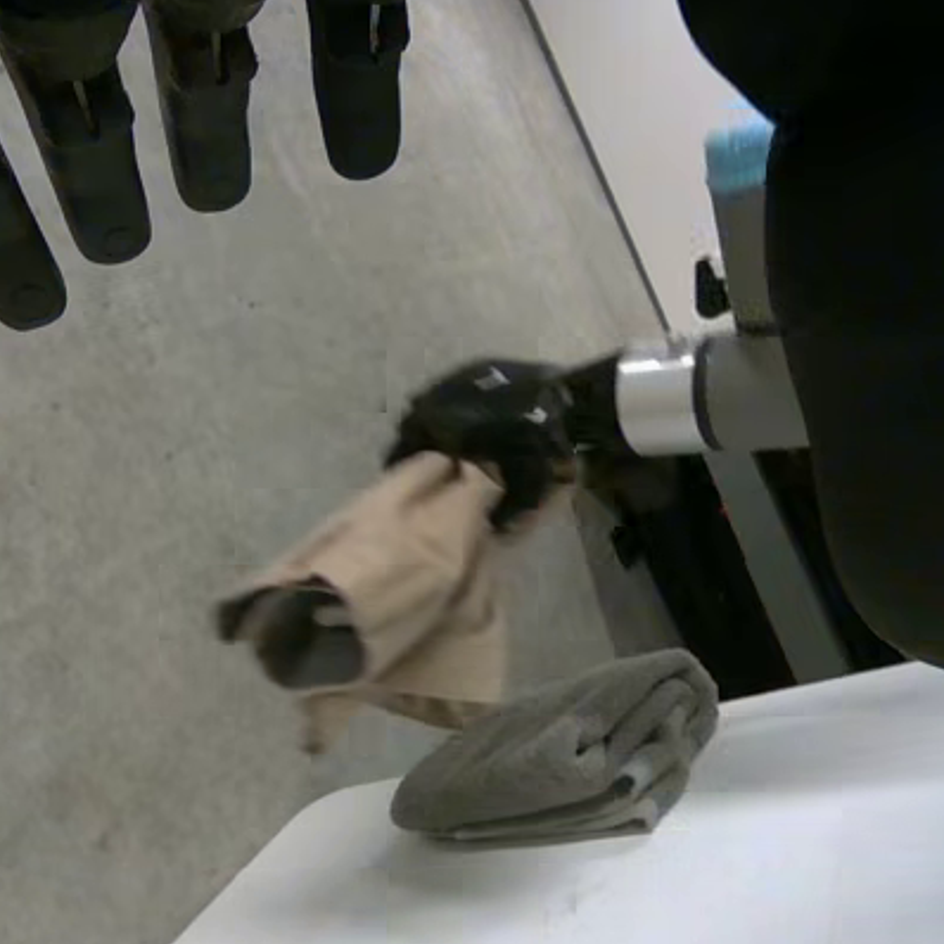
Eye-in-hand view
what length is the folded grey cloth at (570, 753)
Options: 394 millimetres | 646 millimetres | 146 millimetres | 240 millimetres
240 millimetres
